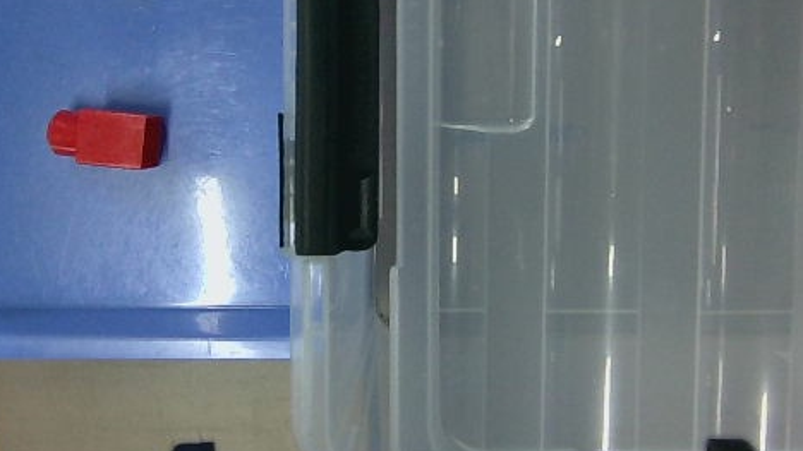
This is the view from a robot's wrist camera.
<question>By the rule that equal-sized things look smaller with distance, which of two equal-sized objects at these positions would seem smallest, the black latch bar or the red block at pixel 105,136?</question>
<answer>the red block</answer>
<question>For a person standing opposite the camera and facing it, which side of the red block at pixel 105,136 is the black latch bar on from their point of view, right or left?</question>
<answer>left</answer>
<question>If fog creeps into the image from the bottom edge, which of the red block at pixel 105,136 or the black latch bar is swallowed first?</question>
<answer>the red block</answer>
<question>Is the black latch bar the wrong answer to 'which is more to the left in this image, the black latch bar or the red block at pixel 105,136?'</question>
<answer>yes</answer>
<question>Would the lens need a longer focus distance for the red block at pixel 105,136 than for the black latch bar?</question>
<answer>yes</answer>
